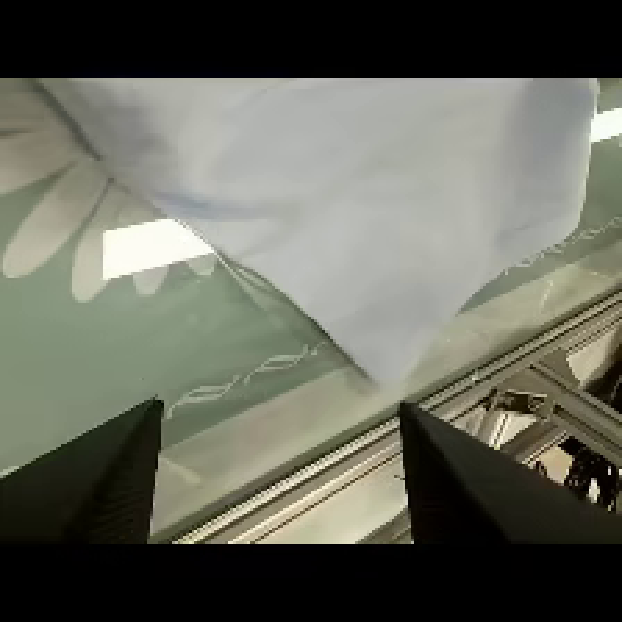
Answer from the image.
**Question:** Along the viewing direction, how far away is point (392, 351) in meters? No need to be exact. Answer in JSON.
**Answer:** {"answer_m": 0.32}

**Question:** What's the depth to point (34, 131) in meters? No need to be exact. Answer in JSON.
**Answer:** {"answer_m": 0.16}

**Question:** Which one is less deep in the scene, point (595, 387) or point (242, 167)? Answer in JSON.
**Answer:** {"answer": "point (242, 167)"}

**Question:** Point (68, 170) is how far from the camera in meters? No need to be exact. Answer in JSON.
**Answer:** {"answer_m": 0.17}

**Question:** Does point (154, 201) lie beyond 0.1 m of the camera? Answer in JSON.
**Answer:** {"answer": true}

